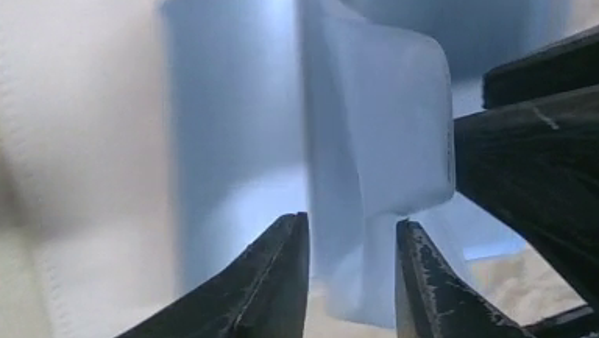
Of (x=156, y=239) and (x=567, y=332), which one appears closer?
(x=156, y=239)

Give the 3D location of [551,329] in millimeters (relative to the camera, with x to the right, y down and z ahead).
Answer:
(94, 60, 243)

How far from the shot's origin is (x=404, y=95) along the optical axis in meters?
0.144

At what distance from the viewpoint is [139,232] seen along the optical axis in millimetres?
188

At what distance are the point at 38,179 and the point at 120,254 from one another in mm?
30

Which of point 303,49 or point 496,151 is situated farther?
point 303,49

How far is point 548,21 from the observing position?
0.615 ft

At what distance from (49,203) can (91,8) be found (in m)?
0.052

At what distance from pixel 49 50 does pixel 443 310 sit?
115mm

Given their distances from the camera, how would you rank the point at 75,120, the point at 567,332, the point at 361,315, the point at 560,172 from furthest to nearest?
1. the point at 567,332
2. the point at 361,315
3. the point at 75,120
4. the point at 560,172

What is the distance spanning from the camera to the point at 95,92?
6.66 inches

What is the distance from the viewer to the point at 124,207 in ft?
0.605

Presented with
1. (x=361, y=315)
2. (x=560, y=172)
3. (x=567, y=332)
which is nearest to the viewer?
(x=560, y=172)

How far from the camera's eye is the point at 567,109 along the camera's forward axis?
0.114 m

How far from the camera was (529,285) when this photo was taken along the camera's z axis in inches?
9.13

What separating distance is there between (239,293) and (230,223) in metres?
0.091

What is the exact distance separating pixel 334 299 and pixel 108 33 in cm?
10.2

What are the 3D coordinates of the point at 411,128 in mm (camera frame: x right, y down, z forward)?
(24, -9, 142)

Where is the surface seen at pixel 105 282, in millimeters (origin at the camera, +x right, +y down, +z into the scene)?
(-52, 31, 193)

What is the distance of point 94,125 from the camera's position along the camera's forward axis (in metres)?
0.173

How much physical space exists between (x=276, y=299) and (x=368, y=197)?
0.064 m

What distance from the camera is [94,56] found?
16.6cm

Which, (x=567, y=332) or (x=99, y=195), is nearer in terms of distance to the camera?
(x=99, y=195)
